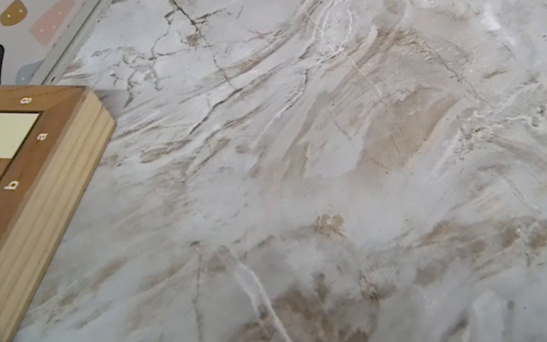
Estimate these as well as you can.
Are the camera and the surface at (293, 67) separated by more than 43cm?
no
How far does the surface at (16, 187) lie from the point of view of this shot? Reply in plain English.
21.5cm from the camera.
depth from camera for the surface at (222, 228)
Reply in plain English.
Estimated at 21.3cm.
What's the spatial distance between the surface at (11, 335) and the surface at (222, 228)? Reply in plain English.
About 9.5cm.
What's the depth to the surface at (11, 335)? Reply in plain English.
It's 20.6cm away.
